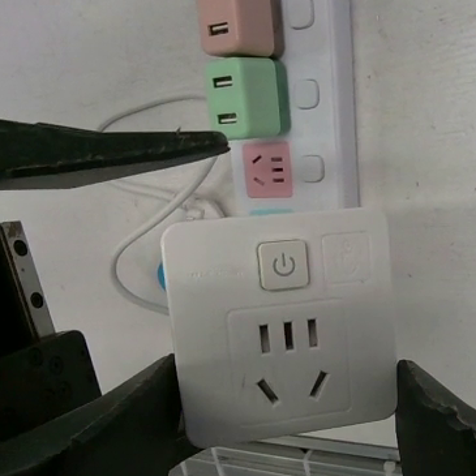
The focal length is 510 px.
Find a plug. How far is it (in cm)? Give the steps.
Position in the image: (279, 297)
Opposite edges: (174, 337), (392, 314)
Size in pixels = sqrt((392 - 174)^2 + (337 - 314)^2) = 219 px
Actual size ≈ 5.7 cm
Depth = focal length * actual size / size in pixels = 510 * 5.7 / 219 = 13.3 cm
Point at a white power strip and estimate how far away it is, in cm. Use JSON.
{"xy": [317, 59], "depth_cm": 28.3}
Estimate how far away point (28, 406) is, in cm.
17.2
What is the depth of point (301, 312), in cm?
13.1
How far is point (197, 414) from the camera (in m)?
0.13
